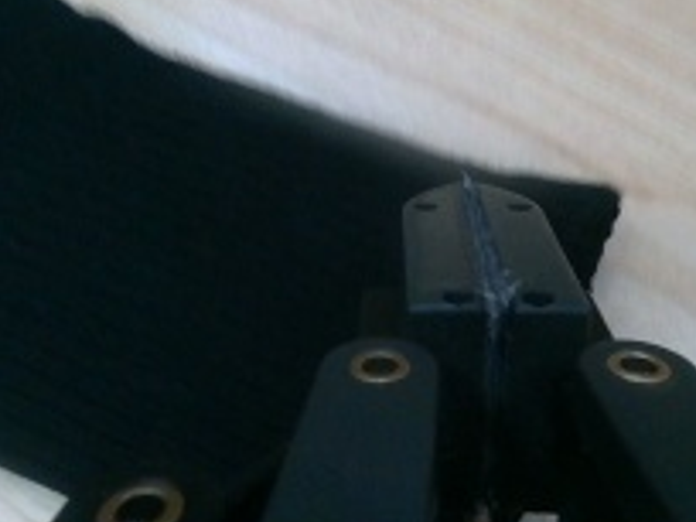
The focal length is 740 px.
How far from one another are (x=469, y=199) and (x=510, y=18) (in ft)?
0.21

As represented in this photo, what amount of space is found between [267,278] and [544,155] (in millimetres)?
59

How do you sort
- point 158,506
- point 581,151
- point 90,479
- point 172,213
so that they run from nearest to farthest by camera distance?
1. point 158,506
2. point 90,479
3. point 172,213
4. point 581,151

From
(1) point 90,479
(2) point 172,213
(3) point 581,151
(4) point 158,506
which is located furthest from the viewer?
(3) point 581,151

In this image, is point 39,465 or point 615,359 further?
point 39,465

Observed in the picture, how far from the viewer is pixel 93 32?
0.14 meters

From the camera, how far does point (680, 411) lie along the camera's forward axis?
0.07 meters

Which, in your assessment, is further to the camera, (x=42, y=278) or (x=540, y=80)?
(x=540, y=80)

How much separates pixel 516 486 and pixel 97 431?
0.171 ft

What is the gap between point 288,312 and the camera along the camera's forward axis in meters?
0.10

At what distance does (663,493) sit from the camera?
0.06 meters

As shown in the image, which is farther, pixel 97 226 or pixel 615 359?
pixel 97 226

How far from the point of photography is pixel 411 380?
7.2 centimetres

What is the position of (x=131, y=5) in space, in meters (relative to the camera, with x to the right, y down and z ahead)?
(-0.044, -0.053, 0.152)

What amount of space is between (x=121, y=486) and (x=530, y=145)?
3.86 inches

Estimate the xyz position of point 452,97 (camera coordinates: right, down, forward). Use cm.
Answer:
(2.0, -3.2, 14.1)

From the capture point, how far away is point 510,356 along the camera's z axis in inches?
3.08

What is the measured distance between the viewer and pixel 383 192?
11.7cm

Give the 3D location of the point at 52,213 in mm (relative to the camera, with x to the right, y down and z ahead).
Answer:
(-44, -7, 114)

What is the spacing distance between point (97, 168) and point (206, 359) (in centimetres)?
4.0

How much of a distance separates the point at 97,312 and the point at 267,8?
7.8 centimetres

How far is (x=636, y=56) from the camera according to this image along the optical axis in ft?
0.47

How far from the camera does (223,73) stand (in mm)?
144
